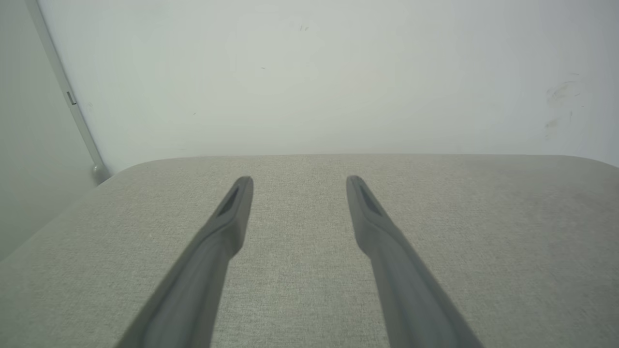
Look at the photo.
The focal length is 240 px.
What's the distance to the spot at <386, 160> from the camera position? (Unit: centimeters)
47.4 cm
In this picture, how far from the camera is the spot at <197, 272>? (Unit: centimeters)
6.5 cm
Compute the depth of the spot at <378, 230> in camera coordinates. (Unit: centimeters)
7.4 cm
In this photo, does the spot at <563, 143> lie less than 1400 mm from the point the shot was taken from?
yes
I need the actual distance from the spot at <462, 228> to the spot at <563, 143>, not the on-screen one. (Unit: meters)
0.756 m
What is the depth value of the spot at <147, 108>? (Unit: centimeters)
66.6 cm
